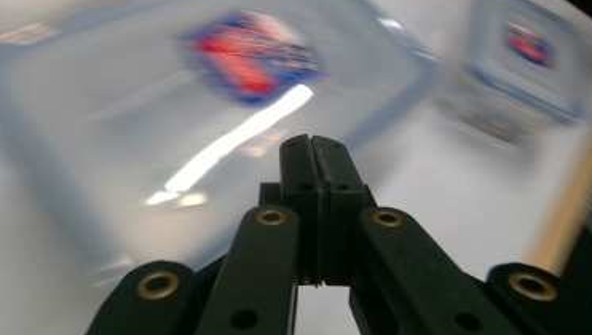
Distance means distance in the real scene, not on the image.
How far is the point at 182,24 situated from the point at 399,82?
0.17 metres

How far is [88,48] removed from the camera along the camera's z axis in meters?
0.22

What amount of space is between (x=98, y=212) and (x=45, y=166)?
0.04 meters

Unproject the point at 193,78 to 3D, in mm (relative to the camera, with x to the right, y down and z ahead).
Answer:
(-68, -59, 229)

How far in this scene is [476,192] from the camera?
0.820 ft

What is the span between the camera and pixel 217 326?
0.165ft

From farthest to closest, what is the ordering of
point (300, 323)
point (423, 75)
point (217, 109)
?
point (423, 75)
point (217, 109)
point (300, 323)

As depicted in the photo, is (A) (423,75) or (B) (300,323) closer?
(B) (300,323)

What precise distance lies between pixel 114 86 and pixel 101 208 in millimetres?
80

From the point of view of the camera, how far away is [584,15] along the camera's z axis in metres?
0.43

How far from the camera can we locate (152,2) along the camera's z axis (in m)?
0.25

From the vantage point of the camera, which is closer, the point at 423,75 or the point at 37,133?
the point at 37,133

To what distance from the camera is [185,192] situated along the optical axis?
0.19 m

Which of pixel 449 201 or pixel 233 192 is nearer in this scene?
pixel 233 192

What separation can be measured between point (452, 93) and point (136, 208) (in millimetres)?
255

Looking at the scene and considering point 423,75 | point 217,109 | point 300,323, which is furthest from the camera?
point 423,75

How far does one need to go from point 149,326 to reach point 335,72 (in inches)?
9.57

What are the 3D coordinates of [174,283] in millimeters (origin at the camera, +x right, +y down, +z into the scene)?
(-22, 21, 61)

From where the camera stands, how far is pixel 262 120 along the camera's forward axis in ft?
0.75

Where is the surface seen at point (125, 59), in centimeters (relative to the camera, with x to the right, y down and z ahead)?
(-11.1, -7.0, 22.2)

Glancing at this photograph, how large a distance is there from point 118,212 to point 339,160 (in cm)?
13.0

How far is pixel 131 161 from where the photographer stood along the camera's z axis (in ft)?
0.62

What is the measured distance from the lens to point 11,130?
181 millimetres
